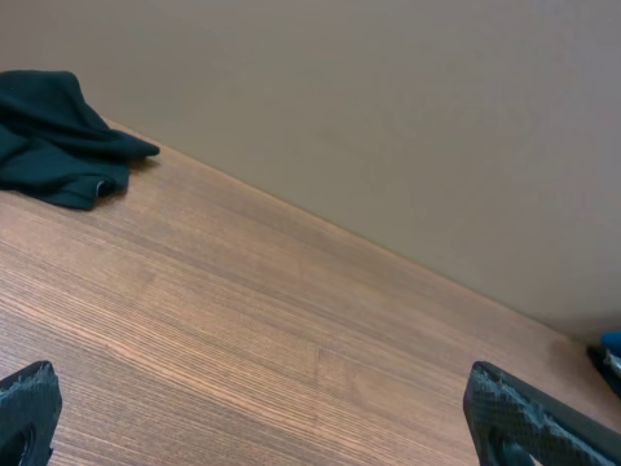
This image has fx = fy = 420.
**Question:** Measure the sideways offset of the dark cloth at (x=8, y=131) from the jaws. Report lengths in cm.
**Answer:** Laterally, the dark cloth at (x=8, y=131) lies away from the gripper tips by 24.5 centimetres left.

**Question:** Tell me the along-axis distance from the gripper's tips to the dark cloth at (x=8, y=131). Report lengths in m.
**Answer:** The remaining forward travel before the fingers are even with the dark cloth at (x=8, y=131) is 0.327 metres.

